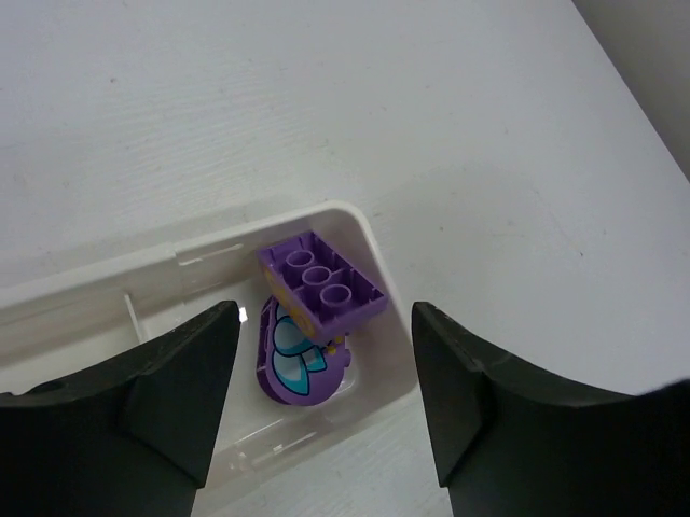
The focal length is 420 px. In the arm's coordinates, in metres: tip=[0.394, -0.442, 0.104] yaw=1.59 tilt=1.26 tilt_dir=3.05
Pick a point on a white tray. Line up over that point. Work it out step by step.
White tray: pixel (66, 322)
Where the gripper would land: (305, 331)
Offset right in the picture ≈ -0.098 m
Offset up in the picture ≈ 0.003 m
Picture right, in the arm's axes = (cos(yaw), sin(yaw)) = (cos(1.59), sin(1.59)) = (-0.019, 1.000)
Picture up, in the arm's axes = (-sin(yaw), cos(yaw)) = (-1.000, -0.019)
Move = offset right × picture right + offset up × picture up = -0.098 × (-0.019, 1.000) + 0.003 × (-1.000, -0.019) = (-0.001, -0.098) m
Target = tip + move = (0.394, -0.442) + (-0.001, -0.098) = (0.393, -0.540) m
Length of the move = √((-0.001)² + (-0.098)²) = 0.098 m
Lined up before moving (within 0.02 m)? 0.098 ≥ 0.02, so no
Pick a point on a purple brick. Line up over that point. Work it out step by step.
Purple brick: pixel (329, 298)
Where the gripper would land: (305, 331)
Offset right in the picture ≈ 0.010 m
Offset up in the picture ≈ 0.015 m
Picture right, in the arm's axes = (cos(yaw), sin(yaw)) = (cos(1.59), sin(1.59)) = (-0.019, 1.000)
Picture up, in the arm's axes = (-sin(yaw), cos(yaw)) = (-1.000, -0.019)
Move = offset right × picture right + offset up × picture up = 0.010 × (-0.019, 1.000) + 0.015 × (-1.000, -0.019) = (-0.015, 0.010) m
Target = tip + move = (0.394, -0.442) + (-0.015, 0.010) = (0.379, -0.432) m
Length of the move = √((-0.015)² + 0.010²) = 0.018 m
Lined up before moving (within 0.02 m)? 0.018 < 0.02, so yes
